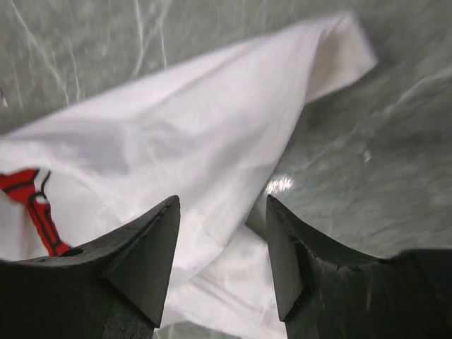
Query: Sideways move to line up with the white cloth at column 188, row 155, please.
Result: Roughly 2.2 centimeters to the left for the white cloth at column 188, row 155.
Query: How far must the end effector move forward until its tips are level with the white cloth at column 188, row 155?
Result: Approx. 3.6 centimeters.
